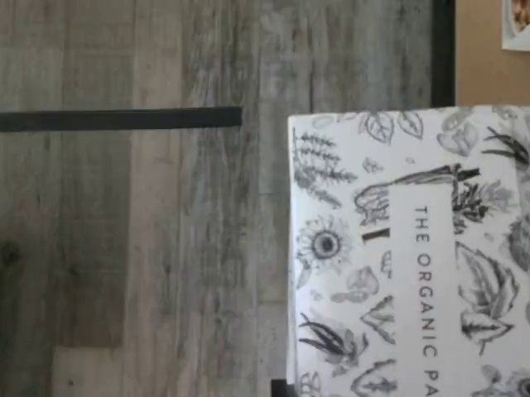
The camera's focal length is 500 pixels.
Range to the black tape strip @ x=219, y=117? Approx. 17.9 inches
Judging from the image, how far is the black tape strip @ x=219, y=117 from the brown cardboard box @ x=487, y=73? Approx. 8.8 inches
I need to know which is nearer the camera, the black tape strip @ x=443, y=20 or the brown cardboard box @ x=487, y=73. The brown cardboard box
